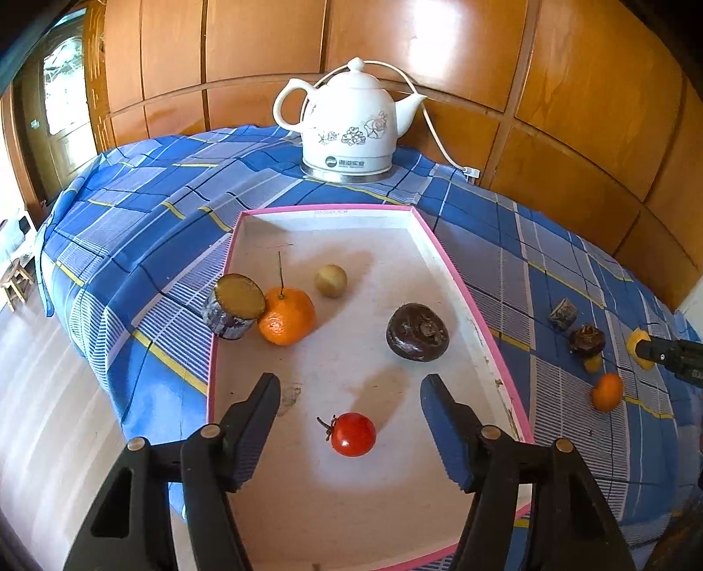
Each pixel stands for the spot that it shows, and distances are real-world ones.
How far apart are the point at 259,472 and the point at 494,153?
23.75 inches

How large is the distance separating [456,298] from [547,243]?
0.299 metres

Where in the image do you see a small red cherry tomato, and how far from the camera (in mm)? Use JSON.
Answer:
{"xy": [352, 433], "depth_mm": 133}

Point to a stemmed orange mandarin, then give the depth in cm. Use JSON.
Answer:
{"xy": [287, 321], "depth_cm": 17.1}

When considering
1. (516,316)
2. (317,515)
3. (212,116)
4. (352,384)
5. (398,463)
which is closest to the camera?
(317,515)

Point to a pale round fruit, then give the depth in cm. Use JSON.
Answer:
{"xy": [330, 281], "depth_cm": 20.9}

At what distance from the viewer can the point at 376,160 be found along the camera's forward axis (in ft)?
1.185

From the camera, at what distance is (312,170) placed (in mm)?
377

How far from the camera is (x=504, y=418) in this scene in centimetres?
15.4

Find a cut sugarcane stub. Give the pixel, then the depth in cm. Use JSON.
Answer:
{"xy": [234, 306], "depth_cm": 15.0}

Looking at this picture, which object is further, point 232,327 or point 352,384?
point 352,384

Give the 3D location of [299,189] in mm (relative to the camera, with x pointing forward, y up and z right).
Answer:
(350, 164, -69)

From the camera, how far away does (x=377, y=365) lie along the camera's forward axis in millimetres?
187

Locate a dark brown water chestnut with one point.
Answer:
[418,332]

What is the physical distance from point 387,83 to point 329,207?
14.63 inches

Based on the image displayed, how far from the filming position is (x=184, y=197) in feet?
1.005

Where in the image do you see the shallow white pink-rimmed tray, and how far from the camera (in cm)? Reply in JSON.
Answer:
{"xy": [366, 274], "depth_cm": 24.4}

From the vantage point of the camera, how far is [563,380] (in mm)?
193

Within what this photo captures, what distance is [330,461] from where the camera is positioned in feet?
0.466

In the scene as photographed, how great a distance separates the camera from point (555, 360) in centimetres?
20.8

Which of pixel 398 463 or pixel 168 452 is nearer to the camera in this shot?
pixel 168 452

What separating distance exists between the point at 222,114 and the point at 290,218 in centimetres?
60.6

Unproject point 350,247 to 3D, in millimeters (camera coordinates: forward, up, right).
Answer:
(267, 60, 1)
